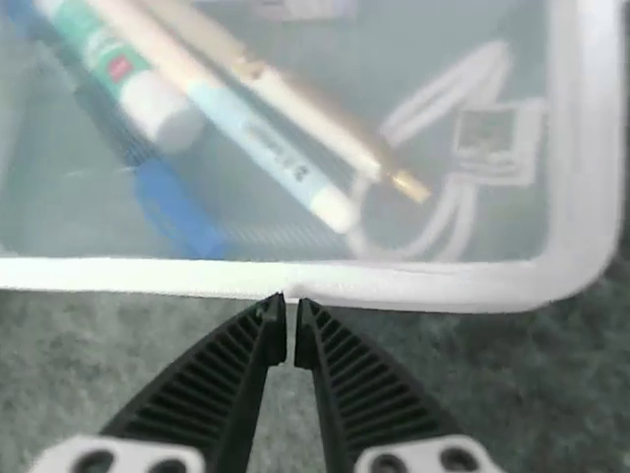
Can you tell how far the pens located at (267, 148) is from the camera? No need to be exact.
Around 167 millimetres.
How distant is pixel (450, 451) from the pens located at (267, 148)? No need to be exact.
Around 123 millimetres.
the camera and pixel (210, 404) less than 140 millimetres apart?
Yep.
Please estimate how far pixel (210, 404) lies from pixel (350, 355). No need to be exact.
Around 34 millimetres.
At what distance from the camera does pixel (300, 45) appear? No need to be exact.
Around 175 millimetres.
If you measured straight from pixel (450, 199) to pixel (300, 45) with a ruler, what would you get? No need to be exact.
Around 84 millimetres.
